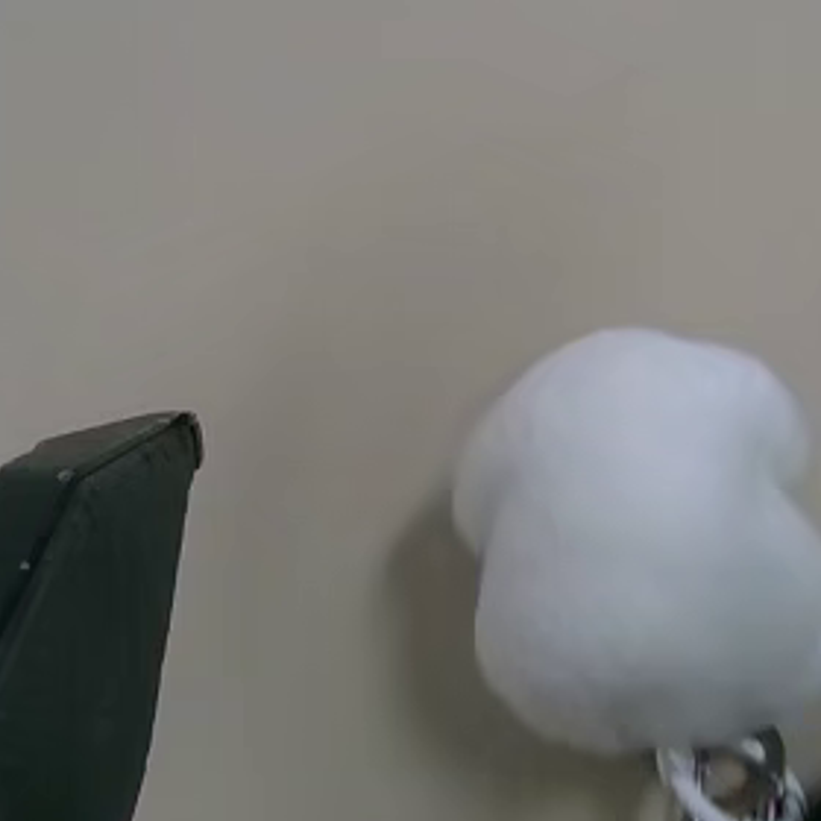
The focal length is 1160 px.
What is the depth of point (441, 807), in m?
0.169
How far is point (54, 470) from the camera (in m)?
0.078
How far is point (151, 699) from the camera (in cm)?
8.7
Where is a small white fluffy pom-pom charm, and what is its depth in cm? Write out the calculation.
Position in the image: (652, 579)
Opposite edges: (613, 330), (683, 747)
Apparent size = √((683 - 613)² + (747 - 330)²) = 423 px
True size ≈ 6.2 cm
Depth = focal length × true size / apparent size = 1160 × 6.2 / 423 = 17.0 cm
